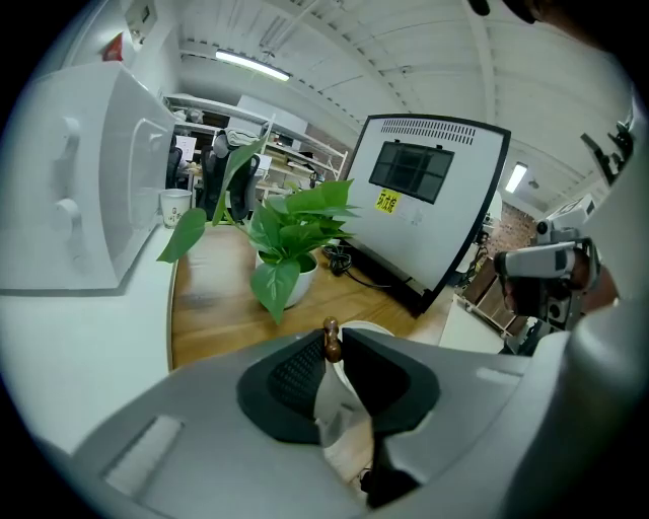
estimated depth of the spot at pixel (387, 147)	364 mm
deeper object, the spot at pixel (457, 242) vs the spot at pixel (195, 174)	the spot at pixel (195, 174)
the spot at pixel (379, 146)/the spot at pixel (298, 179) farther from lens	the spot at pixel (298, 179)
